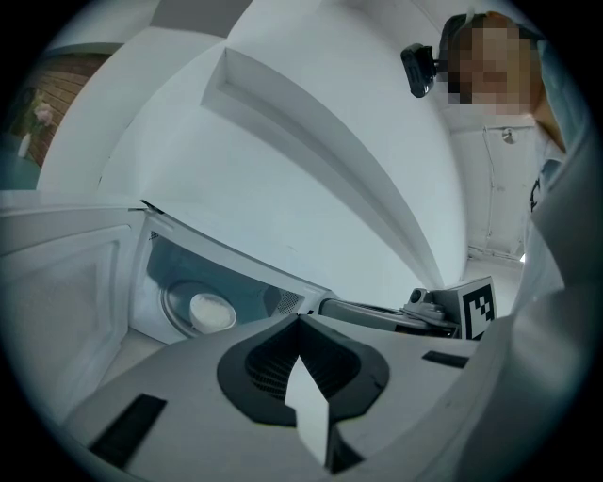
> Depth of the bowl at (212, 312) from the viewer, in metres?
Around 0.244 metres.
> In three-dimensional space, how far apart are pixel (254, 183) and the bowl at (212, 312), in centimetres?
Approximately 39.7 centimetres.
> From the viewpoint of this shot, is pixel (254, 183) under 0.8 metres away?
Yes.
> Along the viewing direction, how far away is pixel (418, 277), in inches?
Looks like 44.5 inches.
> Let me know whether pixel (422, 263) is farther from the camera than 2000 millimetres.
No.
